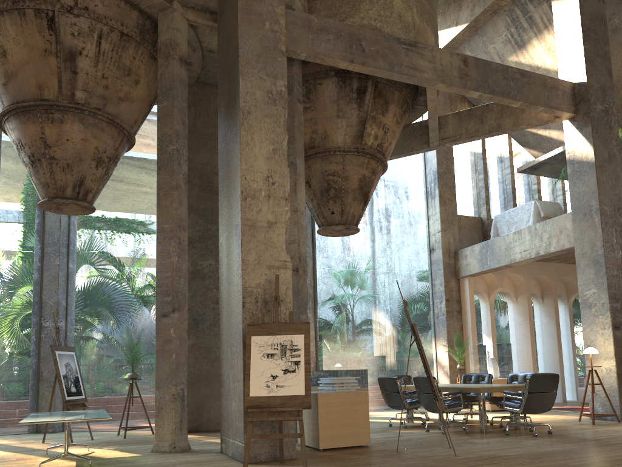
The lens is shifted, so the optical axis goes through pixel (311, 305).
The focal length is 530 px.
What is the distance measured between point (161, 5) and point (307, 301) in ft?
15.7

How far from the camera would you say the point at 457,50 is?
1411 cm

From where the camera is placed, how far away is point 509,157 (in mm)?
15065

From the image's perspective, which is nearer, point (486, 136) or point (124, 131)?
point (124, 131)

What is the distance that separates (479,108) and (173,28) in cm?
636

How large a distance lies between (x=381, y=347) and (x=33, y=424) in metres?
33.2

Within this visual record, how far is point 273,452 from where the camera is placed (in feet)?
19.9

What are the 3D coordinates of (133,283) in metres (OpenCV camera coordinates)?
(-15.00, -1.86, 45.06)

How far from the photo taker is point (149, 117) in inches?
1642

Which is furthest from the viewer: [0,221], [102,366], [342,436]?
[0,221]

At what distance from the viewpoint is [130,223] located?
44.1m

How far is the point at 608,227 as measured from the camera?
965 centimetres

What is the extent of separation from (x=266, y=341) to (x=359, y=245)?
160 ft

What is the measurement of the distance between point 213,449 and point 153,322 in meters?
36.2

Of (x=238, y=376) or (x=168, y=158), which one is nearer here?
(x=238, y=376)

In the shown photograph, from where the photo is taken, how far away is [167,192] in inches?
294

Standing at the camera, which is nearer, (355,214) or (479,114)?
(355,214)

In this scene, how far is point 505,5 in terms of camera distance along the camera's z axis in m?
12.5

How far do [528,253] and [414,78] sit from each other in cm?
499

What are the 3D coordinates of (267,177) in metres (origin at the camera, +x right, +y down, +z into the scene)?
(-0.53, -1.56, 6.47)

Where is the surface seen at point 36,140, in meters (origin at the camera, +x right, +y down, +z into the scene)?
(-4.00, -2.40, 7.77)

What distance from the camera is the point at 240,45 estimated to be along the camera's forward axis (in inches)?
258

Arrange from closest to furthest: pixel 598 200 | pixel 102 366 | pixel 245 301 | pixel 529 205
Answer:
pixel 245 301
pixel 598 200
pixel 529 205
pixel 102 366
